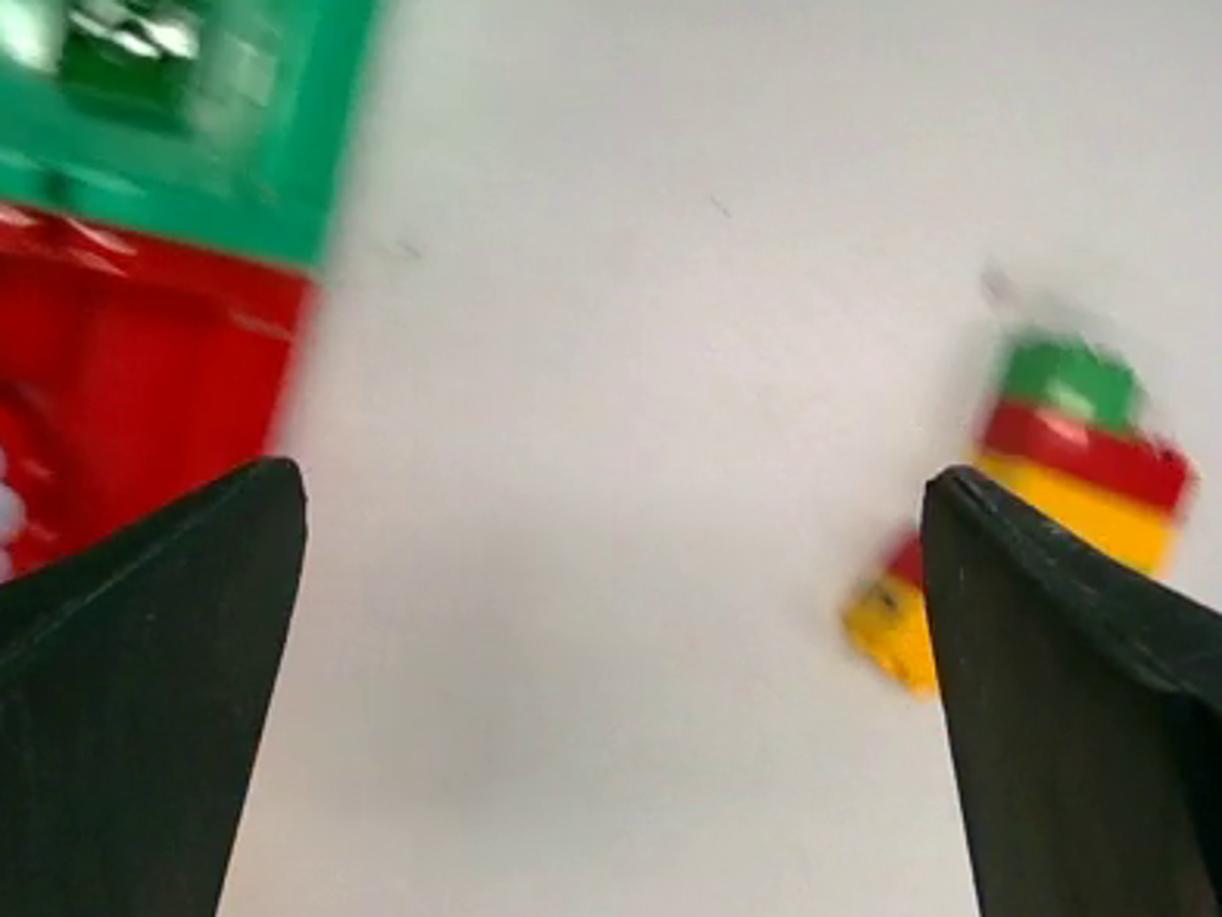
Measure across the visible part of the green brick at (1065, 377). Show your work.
Real span ≈ 4.2 cm
Opposite edges: (1008, 361), (1140, 398)
Span in the image = sqrt((1140 - 1008)^2 + (398 - 361)^2) = 137 px
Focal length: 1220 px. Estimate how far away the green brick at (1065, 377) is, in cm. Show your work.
Distance from the camera = focal length * real span / span in the image = 1220 * 4.2 / 137 = 37.4 cm
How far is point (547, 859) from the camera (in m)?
0.374
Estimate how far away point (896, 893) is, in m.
0.411
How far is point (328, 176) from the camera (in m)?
0.297
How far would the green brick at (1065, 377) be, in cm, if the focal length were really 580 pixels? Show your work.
Distance from the camera = focal length * real span / span in the image = 580 * 4.2 / 137 = 17.8 cm
